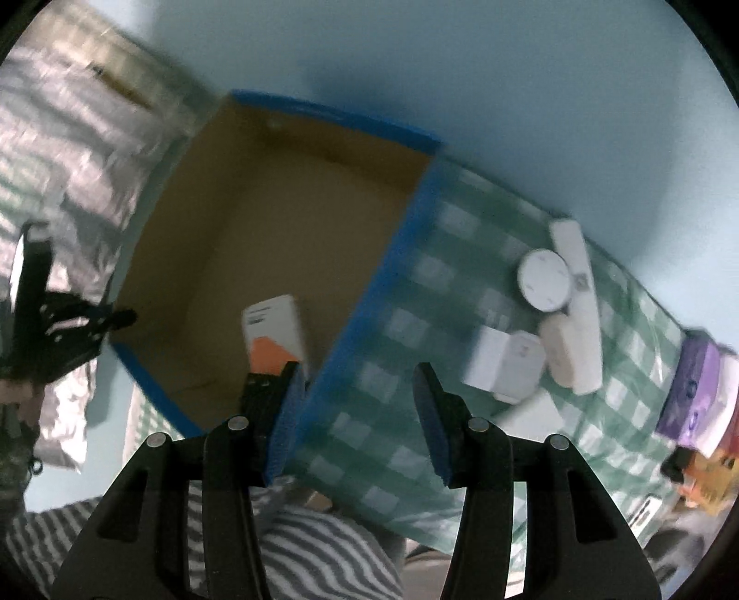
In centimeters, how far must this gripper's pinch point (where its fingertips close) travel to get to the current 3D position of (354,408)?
16.5

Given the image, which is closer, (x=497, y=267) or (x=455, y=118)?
(x=455, y=118)

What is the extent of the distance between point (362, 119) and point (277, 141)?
167mm

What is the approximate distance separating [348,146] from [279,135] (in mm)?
101

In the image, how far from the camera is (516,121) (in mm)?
170

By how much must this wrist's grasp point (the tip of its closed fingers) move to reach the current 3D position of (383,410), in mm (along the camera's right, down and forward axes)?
(24, 73, 141)

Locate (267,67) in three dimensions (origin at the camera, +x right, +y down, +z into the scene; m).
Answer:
(-0.110, -0.282, 0.249)

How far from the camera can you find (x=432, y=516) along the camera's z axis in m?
0.248

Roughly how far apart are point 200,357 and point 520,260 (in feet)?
1.262

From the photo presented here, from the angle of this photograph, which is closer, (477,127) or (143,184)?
(477,127)

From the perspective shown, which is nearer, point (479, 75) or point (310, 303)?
point (479, 75)

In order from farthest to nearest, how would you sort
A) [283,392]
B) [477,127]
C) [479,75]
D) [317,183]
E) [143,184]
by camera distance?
[143,184] > [317,183] > [477,127] > [479,75] > [283,392]

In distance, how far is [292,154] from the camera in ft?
1.028

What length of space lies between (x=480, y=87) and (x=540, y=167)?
94mm

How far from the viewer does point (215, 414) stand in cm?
24.9

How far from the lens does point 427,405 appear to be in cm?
9.4

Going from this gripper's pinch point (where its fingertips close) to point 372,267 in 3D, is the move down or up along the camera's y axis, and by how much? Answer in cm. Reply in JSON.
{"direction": "up", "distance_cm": 6.9}

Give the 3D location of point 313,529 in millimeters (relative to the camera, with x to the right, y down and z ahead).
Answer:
(-37, 197, 186)

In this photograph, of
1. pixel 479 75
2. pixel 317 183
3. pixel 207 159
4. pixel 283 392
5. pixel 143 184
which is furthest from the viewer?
pixel 143 184

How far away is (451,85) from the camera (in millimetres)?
174

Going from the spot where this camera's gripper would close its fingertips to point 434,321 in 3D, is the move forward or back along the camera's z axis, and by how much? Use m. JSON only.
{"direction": "forward", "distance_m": 0.138}

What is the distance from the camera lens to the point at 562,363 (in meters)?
0.211

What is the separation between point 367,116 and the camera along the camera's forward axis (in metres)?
0.178

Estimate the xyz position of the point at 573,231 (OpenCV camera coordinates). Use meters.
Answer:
(0.226, -0.072, 0.230)

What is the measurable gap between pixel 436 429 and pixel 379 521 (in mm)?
279

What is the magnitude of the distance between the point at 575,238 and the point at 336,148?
0.264 metres

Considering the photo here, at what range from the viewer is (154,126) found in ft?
1.195
